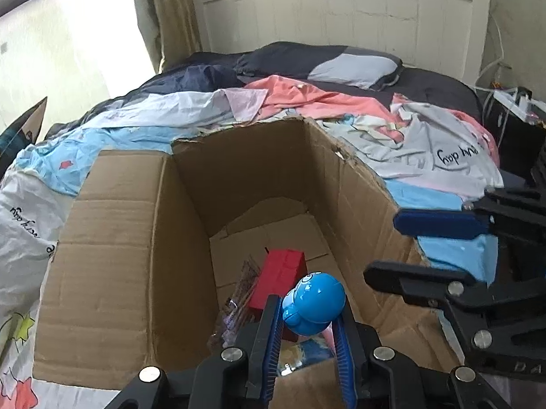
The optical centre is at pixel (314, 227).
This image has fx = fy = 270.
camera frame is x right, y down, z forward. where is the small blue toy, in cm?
[0.3, 2.5, 9.6]
